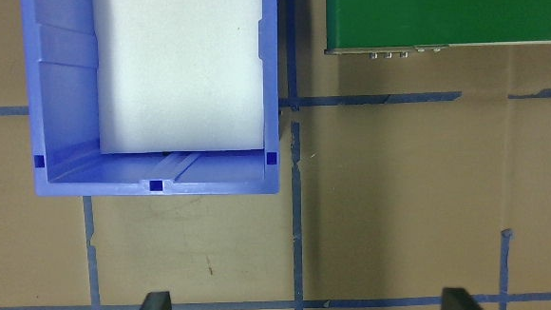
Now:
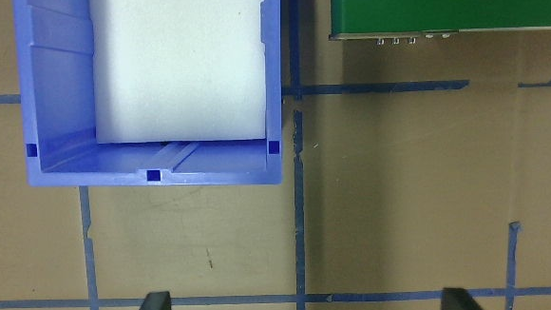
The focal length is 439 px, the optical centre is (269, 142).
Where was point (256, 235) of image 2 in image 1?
[254, 242]
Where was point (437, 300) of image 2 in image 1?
[433, 305]
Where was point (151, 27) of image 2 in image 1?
[153, 41]
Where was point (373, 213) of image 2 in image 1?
[369, 221]
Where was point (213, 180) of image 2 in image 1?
[213, 189]
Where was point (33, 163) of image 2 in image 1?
[40, 173]
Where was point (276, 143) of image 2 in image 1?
[274, 154]
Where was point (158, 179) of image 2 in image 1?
[160, 189]
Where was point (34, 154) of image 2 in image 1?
[42, 165]
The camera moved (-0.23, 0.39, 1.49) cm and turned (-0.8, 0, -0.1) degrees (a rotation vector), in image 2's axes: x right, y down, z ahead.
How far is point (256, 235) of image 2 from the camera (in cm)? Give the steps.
In image 1: (254, 242)
Lens distortion: small
Without the rotation = (254, 242) rotated by (0.8, 0, 0.1) degrees = (254, 236)
Shift in x = 254 − 256 = -2 px, too small to triangulate
Depth ≈ 49.5 cm
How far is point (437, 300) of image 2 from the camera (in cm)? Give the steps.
In image 1: (433, 305)
Lens distortion: small
Without the rotation = (433, 305) rotated by (0.8, 0, 0.1) degrees = (432, 298)
Shift in x = 432 − 437 = -5 px, too small to triangulate
Depth ≈ 50.3 cm
